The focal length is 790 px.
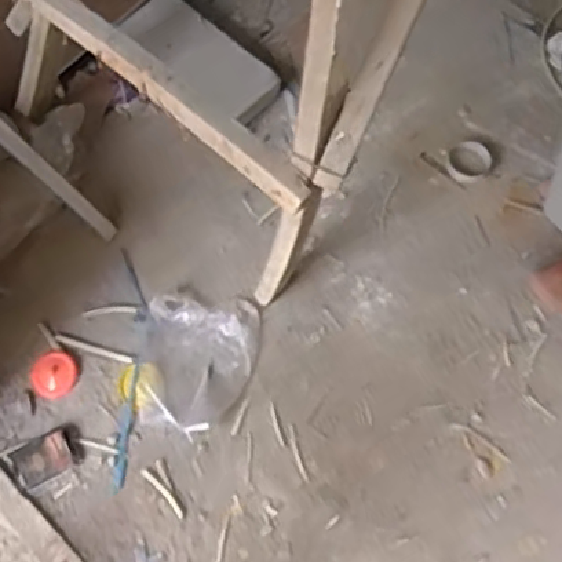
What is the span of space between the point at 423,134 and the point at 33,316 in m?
0.898

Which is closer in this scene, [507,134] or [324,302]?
[324,302]

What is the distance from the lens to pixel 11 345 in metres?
1.467

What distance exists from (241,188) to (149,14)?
17.66 inches

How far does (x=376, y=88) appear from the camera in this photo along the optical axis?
1.028 metres

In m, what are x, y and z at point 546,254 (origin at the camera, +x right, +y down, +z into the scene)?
(0.527, -0.060, 1.626)

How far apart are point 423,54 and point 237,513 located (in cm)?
107.0

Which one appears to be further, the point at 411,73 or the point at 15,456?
the point at 411,73

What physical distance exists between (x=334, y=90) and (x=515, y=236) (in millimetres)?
769

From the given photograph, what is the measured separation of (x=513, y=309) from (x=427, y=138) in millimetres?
402

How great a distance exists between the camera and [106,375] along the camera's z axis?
57.23 inches

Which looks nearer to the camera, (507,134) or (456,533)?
(456,533)

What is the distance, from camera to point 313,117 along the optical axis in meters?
1.014

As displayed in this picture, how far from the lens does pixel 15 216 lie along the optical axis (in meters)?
1.447

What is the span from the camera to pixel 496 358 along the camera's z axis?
155.4 cm

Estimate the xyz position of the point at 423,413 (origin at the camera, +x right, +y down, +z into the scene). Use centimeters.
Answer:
(25.6, 23.4, 150.6)

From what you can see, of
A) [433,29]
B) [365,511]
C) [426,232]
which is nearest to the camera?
[365,511]

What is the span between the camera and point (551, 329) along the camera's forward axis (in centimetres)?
159.6

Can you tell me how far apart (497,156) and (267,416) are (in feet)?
2.488

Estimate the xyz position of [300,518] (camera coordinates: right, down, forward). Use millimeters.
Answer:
(31, 396, 1422)

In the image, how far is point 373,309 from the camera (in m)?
1.574

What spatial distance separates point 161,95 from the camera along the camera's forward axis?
113.3 centimetres

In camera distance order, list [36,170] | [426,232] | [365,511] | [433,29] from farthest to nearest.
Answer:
[433,29], [426,232], [365,511], [36,170]
